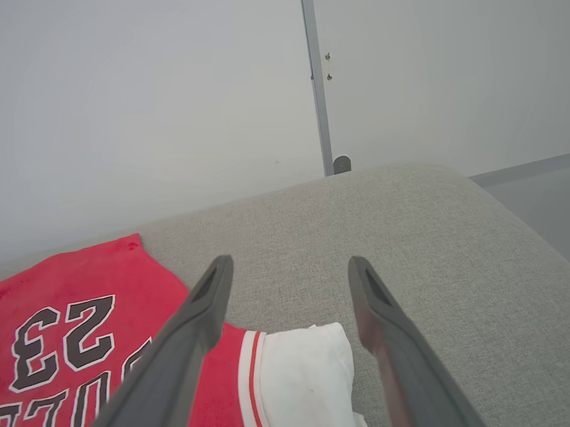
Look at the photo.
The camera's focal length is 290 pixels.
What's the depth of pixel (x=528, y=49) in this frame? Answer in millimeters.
about 618 millimeters

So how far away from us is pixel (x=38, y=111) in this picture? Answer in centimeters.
about 48.7 centimeters

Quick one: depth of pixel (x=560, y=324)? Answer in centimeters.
about 23.3 centimeters

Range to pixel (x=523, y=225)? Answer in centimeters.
about 32.8 centimeters

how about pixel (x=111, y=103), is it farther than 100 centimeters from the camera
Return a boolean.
false

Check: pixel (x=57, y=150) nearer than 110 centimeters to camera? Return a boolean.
true

